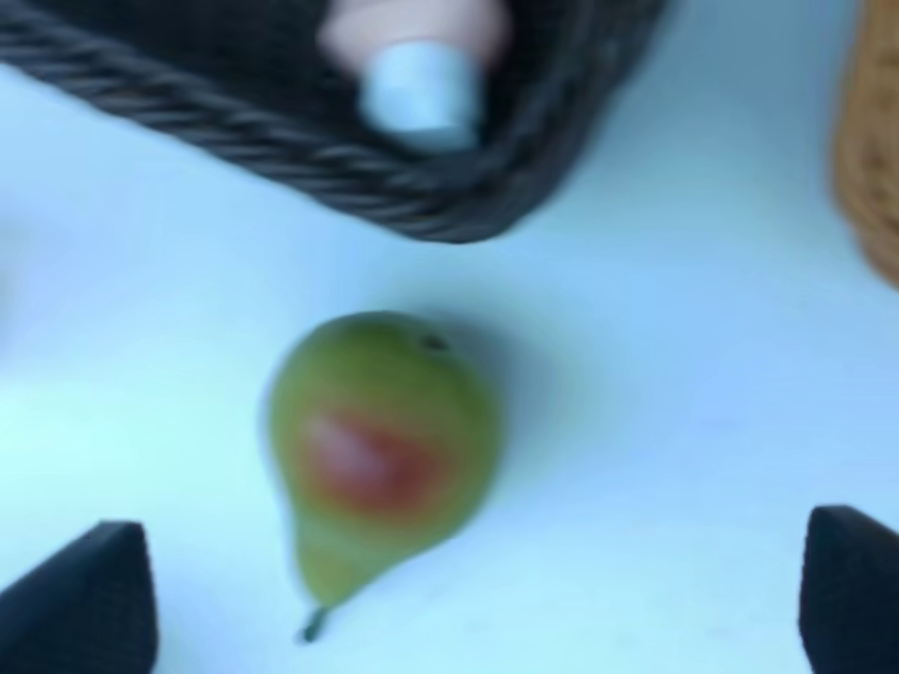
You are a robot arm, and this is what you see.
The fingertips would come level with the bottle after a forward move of 12.5 centimetres.
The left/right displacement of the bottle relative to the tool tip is 1.2 centimetres left.
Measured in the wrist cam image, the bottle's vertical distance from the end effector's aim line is 5.9 centimetres up.
